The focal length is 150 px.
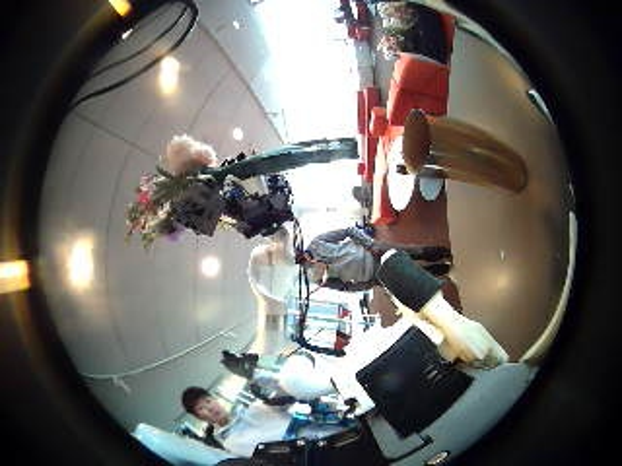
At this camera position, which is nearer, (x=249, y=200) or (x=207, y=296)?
(x=249, y=200)

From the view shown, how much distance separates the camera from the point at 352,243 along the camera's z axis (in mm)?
1162

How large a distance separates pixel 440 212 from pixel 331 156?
1848 millimetres

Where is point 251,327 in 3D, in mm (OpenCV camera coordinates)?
(-1163, 2088, 2661)

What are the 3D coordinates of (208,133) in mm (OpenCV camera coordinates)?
(-1377, -1373, 1588)

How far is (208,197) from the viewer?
19.7 cm

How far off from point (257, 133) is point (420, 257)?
3505mm

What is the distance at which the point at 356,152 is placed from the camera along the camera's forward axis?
0.625ft

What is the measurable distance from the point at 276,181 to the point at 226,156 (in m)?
2.345

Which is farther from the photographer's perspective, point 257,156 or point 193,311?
point 193,311

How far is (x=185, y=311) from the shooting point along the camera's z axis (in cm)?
130.4

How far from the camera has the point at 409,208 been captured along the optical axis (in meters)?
2.102

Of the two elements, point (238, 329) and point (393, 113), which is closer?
point (393, 113)

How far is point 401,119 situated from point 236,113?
2596 mm

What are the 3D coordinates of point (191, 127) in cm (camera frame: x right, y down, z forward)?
(-145.4, -130.2, 129.0)

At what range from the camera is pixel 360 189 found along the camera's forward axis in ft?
14.013

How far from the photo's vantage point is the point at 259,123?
2760 millimetres

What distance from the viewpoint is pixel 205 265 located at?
169.7 centimetres

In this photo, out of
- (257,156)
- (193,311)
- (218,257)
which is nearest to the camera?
(257,156)

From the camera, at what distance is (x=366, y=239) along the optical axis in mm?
1089

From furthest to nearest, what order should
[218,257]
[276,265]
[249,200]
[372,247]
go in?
[218,257], [372,247], [276,265], [249,200]

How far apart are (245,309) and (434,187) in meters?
3.588

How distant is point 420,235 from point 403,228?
0.623 meters
